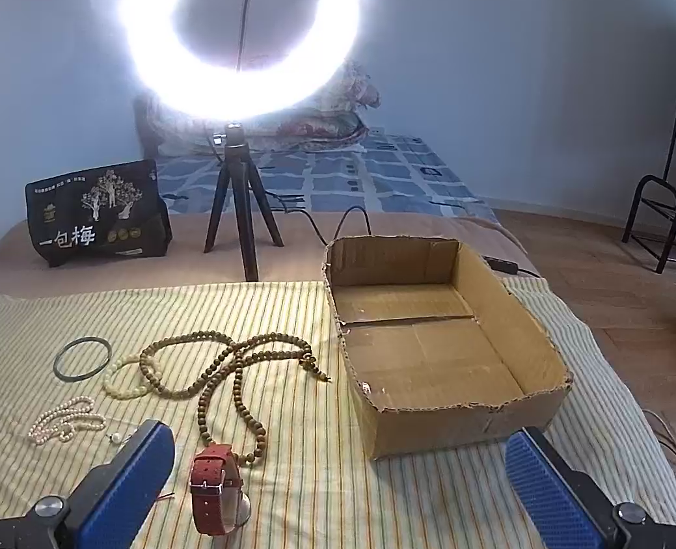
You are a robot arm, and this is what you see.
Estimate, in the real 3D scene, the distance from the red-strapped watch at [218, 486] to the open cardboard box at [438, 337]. Estimated: 27.2 centimetres.
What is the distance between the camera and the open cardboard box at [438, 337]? The camera is 40.0 centimetres from the open cardboard box at [438, 337].
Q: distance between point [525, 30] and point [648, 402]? About 156.5 centimetres, straight-line.
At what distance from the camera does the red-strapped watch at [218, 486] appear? 19.7 centimetres.
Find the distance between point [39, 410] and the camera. Around 28.4 centimetres.
